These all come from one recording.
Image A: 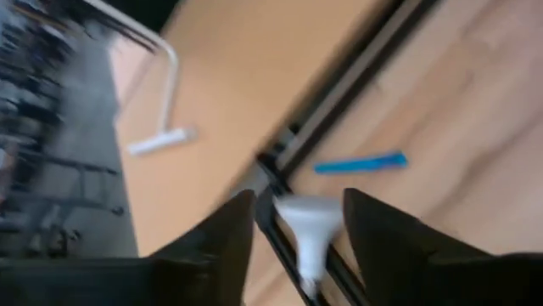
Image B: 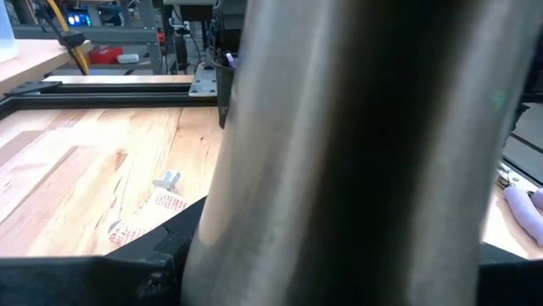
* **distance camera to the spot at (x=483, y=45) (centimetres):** 4
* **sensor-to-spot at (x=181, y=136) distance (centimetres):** 33
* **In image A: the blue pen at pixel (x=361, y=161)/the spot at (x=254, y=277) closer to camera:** blue pen at pixel (x=361, y=161)
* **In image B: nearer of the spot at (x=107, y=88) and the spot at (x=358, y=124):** spot at (x=358, y=124)
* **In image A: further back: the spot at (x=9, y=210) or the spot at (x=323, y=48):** spot at (x=9, y=210)
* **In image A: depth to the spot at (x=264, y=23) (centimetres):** 62
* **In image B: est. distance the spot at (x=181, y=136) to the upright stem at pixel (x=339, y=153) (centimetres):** 30
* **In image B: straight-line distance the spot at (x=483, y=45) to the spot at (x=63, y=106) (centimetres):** 46
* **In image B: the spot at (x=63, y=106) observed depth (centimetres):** 37
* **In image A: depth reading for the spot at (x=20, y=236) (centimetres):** 239
